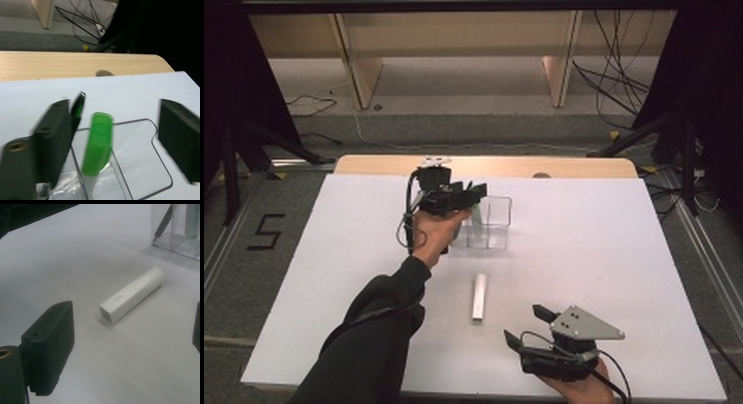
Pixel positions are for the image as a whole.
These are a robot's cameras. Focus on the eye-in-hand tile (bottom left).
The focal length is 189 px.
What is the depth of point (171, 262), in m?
0.282
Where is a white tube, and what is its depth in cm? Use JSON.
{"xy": [132, 295], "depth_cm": 20.8}
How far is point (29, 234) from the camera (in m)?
0.421
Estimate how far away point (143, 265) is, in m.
0.286
